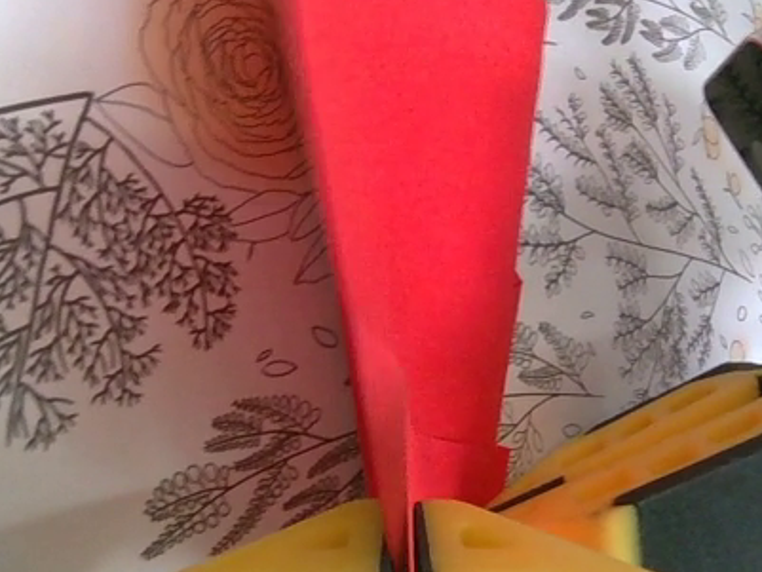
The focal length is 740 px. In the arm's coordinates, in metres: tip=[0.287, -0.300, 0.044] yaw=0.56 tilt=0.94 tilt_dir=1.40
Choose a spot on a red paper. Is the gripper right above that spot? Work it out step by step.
Red paper: at (411, 23)
Spot straight below the gripper: (279, 510)
Gap right in the image ≈ 0.025 m
Gap up in the image ≈ 0.088 m
Image right, in the arm's axes = (cos(yaw), sin(yaw)) = (cos(0.56), sin(0.56)) = (0.847, 0.531)
Image up, in the arm's axes = (-sin(yaw), cos(yaw)) = (-0.531, 0.847)
Move = gap right * image right + gap up * image up = 0.025 * (0.847, 0.531) + 0.088 * (-0.531, 0.847) = (-0.026, 0.088) m
Target = tip + move = (0.287, -0.300) + (-0.026, 0.088) = (0.261, -0.212) m
Distance to move = sqrt((-0.026)^2 + 0.088^2) = 0.092 m
Lined up (within 0.02 m)? 0.092 >= 0.02, so no
